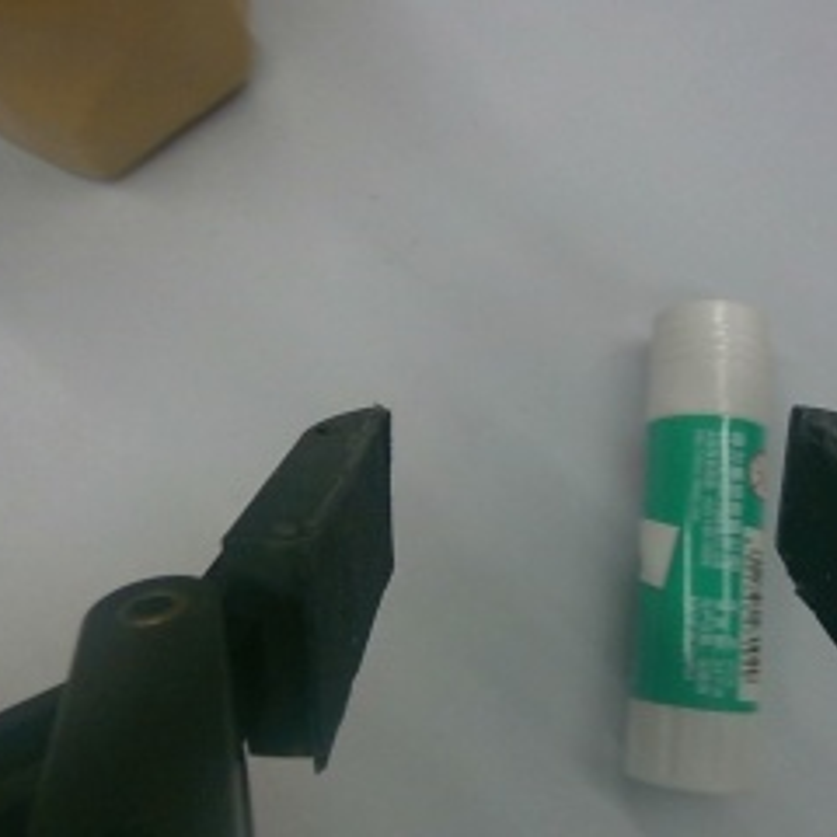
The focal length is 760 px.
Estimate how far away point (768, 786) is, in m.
0.158
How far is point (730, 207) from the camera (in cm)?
19.2
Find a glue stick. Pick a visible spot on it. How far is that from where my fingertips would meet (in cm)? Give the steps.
Where the fingertips would meet: pixel (577, 461), depth ≈ 11.2 cm
Glue stick: pixel (702, 538), depth ≈ 14.6 cm
Ahead = object depth - fingertip depth = 14.6 - 11.2 = 3.4 cm
Right of the fingertips ≈ 2.7 cm
Down from the fingertips ≈ 1.7 cm
Distance = √(ahead² + right² + down²) = √(3.4² + 2.7² + 1.7²) = 4.7 cm
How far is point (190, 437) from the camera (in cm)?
16.5
